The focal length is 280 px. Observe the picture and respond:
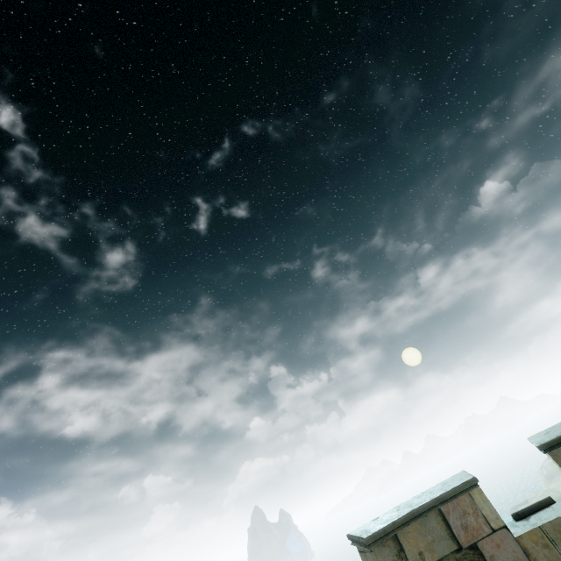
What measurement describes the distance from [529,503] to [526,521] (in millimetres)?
101133

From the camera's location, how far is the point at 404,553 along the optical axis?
4.69 meters

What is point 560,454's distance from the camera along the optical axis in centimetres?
489

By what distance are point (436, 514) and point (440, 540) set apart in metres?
0.34

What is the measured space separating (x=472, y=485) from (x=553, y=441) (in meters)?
1.60

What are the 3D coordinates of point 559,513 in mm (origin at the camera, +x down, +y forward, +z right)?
(3892, 4691, 4669)

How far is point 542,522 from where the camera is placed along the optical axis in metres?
4.70

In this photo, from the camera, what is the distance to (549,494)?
66.2 metres

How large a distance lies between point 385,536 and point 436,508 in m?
1.08

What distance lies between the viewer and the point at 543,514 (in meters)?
4.88

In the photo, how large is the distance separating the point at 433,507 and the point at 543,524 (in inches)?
65.4

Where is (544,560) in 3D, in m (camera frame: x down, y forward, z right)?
(4.47, 4.47, 4.21)

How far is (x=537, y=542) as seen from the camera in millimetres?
4594

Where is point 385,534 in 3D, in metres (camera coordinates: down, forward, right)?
(4.34, 4.79, 1.79)

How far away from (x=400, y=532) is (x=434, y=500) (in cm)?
85

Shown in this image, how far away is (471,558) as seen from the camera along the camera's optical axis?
464cm

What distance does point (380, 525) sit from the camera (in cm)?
498

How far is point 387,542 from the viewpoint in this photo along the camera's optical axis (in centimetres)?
477
